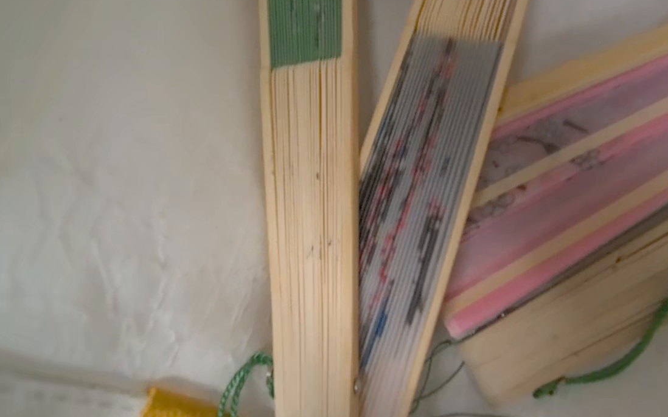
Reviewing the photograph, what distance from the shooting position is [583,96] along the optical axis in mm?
120

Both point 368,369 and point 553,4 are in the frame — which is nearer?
point 368,369

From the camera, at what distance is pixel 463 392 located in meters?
0.126

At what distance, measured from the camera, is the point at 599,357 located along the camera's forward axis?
11.7cm

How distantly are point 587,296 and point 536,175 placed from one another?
0.117 ft

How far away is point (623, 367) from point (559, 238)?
4.8cm

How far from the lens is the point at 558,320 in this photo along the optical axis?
4.55 inches

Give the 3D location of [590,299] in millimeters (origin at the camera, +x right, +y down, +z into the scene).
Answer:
(74, 25, 115)

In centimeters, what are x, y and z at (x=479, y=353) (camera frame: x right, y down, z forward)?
(4.3, 4.0, 11.6)

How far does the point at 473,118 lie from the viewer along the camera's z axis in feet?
0.384

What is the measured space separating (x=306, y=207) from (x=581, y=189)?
78 millimetres

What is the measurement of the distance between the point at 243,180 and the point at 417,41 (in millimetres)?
64

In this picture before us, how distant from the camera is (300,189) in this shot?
121 mm

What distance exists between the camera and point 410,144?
0.391ft

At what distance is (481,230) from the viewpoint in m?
0.118

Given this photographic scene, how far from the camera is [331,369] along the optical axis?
113 mm

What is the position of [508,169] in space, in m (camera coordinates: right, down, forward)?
(0.050, -0.010, 0.120)

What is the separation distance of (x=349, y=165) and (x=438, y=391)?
0.241 ft

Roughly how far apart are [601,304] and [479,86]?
0.222ft

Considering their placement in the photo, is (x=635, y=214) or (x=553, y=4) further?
(x=553, y=4)
